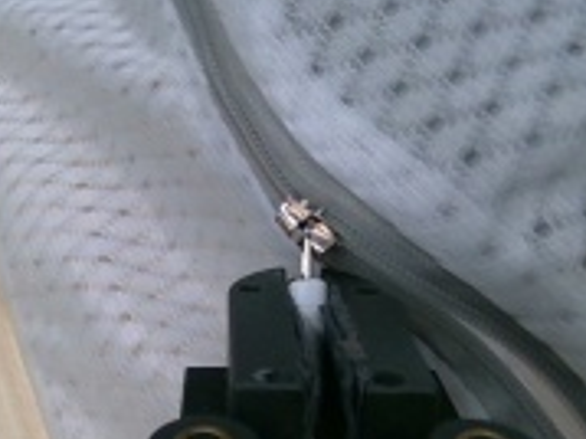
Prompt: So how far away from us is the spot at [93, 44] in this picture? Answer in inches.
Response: Approximately 5.3 inches.

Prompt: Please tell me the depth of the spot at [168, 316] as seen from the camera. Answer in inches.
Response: The spot at [168, 316] sits about 4.6 inches away.

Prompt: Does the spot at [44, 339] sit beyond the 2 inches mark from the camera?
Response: Yes

